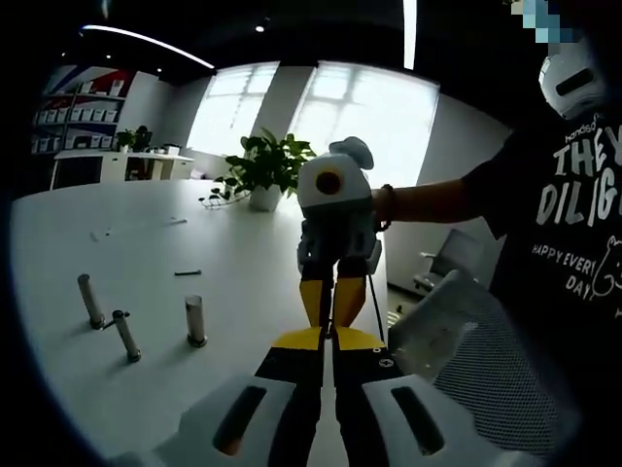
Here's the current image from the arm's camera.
pixel (305, 157)/pixel (441, 295) farther from lens = Pixel (305, 157)
pixel (426, 310)/pixel (297, 290) farther from lens = Pixel (297, 290)
pixel (220, 303)/pixel (472, 120) farther from lens = Pixel (472, 120)
